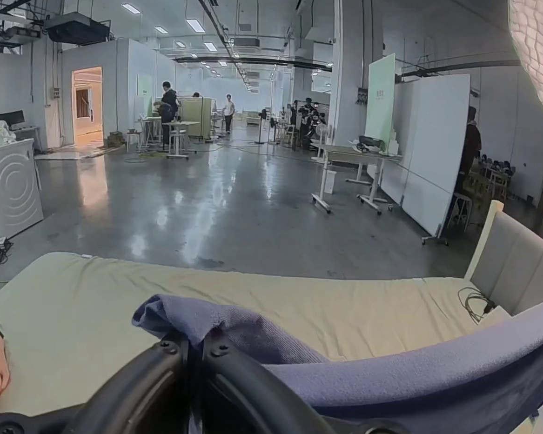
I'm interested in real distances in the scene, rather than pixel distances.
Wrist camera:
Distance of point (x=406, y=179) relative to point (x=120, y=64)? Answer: Close to 6710mm.
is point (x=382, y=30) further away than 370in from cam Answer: No
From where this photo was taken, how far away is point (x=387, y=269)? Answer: Maybe 2081mm.
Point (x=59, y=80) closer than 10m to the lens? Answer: Yes
